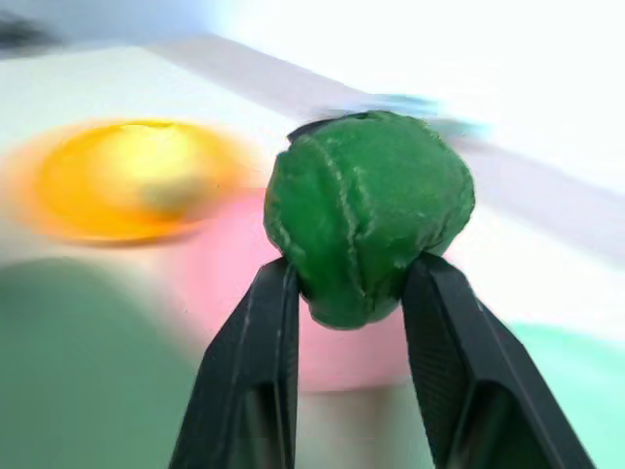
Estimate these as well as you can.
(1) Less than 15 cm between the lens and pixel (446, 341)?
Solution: yep
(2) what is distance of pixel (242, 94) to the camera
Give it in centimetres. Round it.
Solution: 56 cm
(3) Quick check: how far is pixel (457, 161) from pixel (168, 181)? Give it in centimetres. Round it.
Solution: 30 cm
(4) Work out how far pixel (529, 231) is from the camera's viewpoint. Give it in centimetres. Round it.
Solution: 37 cm
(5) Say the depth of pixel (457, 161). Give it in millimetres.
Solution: 89 mm
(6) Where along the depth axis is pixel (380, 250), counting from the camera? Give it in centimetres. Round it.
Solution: 8 cm
